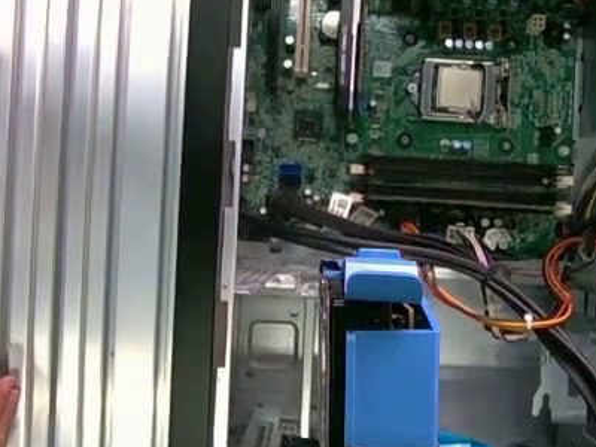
camera distance: the point at 301,49 less than the point at 234,178? Write 1 for yes and 0 for no.
Answer:
0
the point at 225,333 vs the point at 97,367, which is further away
Answer:
I'd go with the point at 97,367.
I want to know how far the point at 566,340 is from the camera.
Answer:
It's 340 mm away.
What's the as-the-crow-flies distance from the point at 301,49 to the point at 566,340?
Answer:
Roughly 263 mm.
Quick one: depth of the point at 103,207?
Answer:
Roughly 455 mm.
quick q: the point at 127,97 under 800 mm from the cam? Write 1 for yes and 0 for no.
Answer:
1
Measure the point at 97,367 to the point at 103,207, straight line.
Answer:
121 mm
